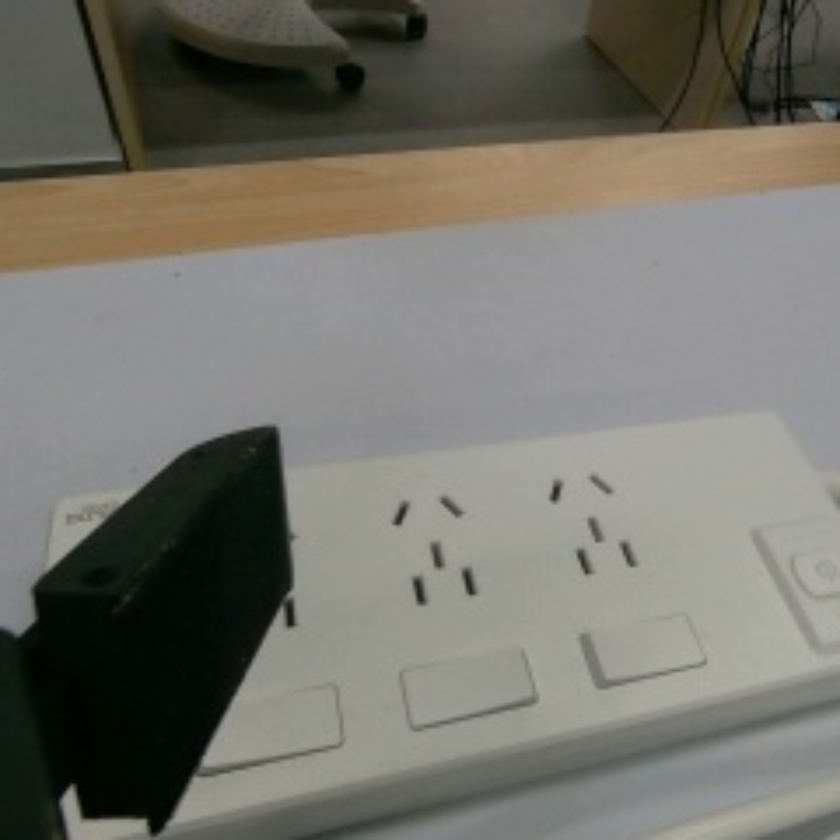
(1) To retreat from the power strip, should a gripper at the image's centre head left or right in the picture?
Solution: left
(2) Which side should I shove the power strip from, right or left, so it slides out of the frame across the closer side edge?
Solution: left
